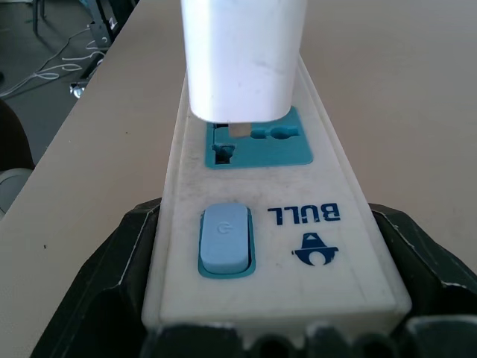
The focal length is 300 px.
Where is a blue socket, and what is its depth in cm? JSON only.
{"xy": [256, 145], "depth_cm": 9.3}
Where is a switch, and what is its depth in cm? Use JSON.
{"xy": [223, 236], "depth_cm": 6.9}
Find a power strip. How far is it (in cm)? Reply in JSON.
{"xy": [261, 217], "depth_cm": 7.6}
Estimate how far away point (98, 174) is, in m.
0.146
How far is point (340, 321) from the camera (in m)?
0.062
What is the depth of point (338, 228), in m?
0.073
